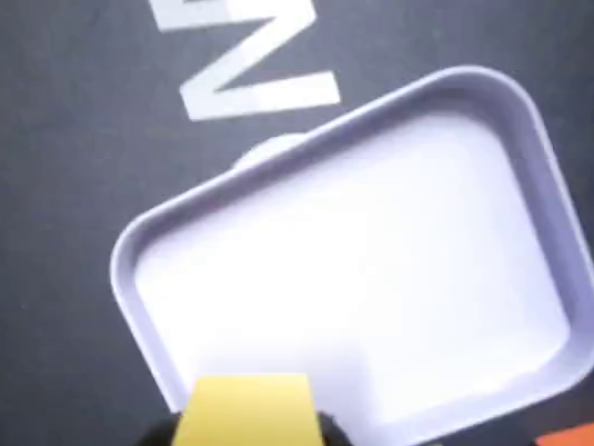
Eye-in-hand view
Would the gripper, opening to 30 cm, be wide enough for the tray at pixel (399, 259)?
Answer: Yes.
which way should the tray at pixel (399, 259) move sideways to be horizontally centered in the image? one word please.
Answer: Left.
